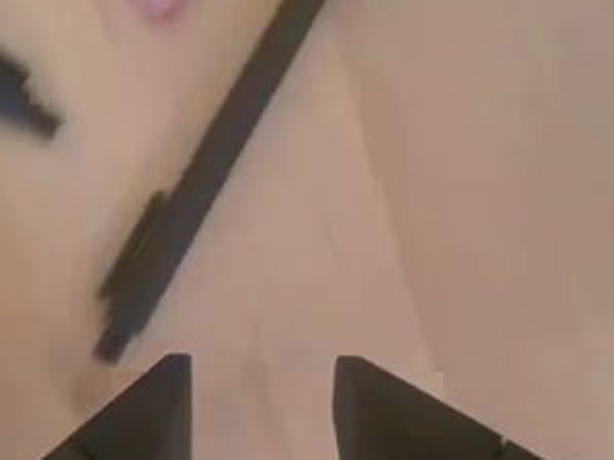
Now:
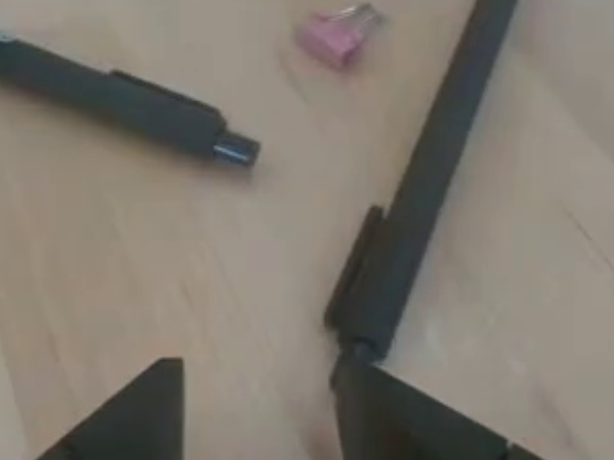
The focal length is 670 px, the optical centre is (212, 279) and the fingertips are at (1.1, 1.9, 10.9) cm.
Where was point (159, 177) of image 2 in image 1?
out of view
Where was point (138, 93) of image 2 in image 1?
out of view
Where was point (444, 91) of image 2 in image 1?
[243, 80]
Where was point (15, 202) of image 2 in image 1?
out of view
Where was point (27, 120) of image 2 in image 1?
out of view
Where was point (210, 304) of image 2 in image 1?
[1, 262]
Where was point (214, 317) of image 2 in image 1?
[3, 269]
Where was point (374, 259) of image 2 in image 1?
[151, 241]
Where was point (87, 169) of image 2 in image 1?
out of view
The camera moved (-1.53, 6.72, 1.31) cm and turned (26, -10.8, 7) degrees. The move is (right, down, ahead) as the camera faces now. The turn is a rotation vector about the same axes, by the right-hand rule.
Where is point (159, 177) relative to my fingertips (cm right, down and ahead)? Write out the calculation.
Match in image 1: out of view, so can't triangulate
Depth ≈ 15.1 cm
Right of the camera = (x - centre x) · depth / focal length = (159 - 212) · 15.1 / 670 = -1.2 cm
Down from the camera = (y - centre y) · depth / focal length = (177 - 279) · 15.1 / 670 = -2.3 cm
From the fingertips = (right, down, depth) - fingertips = (-1.2, -2.3, 15.1) - (1.1, 1.9, 10.9) = (-2.3, -4.2, 4.2) cm
Between the fingers? no
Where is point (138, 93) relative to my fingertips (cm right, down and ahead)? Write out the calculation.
Match in image 1: out of view, so can't triangulate
Depth ≈ 15.3 cm
Right of the camera = (x - centre x) · depth / focal length = (138 - 212) · 15.3 / 670 = -1.7 cm
Down from the camera = (y - centre y) · depth / focal length = (93 - 279) · 15.3 / 670 = -4.2 cm
From the fingertips = (right, down, depth) - fingertips = (-1.7, -4.2, 15.3) - (1.1, 1.9, 10.9) = (-2.8, -6.1, 4.4) cm
Between the fingers? no
